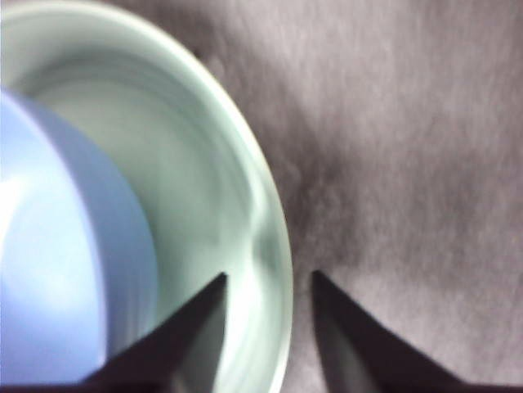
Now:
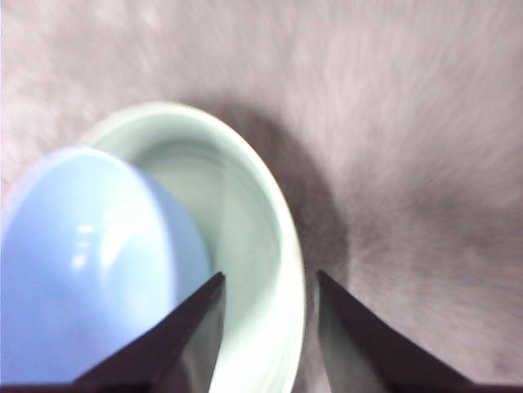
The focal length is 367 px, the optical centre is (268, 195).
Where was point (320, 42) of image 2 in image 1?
out of view
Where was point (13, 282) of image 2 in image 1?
out of view
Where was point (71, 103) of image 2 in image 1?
out of view
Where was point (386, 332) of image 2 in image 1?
on the gripper
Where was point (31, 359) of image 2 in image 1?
out of view
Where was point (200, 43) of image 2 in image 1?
out of view
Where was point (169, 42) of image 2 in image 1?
out of view
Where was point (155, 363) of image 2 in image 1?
on the gripper
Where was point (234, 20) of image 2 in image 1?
out of view
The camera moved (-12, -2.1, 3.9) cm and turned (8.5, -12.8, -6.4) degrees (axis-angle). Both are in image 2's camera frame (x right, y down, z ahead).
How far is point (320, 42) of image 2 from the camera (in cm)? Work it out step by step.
Match in image 1: out of view, so can't triangulate
Depth by eye ≈ 19.2 cm
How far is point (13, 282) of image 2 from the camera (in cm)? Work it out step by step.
Match in image 1: out of view, so can't triangulate
Depth by eye ≈ 20.5 cm
